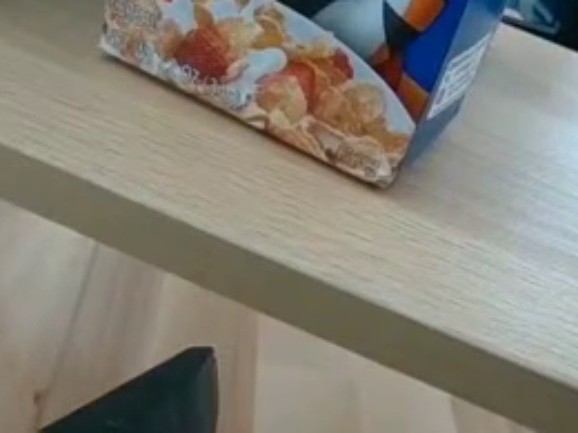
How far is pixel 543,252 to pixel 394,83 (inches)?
1.9 inches or so.
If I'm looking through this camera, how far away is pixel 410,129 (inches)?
The camera is 5.8 inches from pixel 410,129.
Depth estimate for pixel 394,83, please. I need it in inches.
Approximately 5.8 inches.
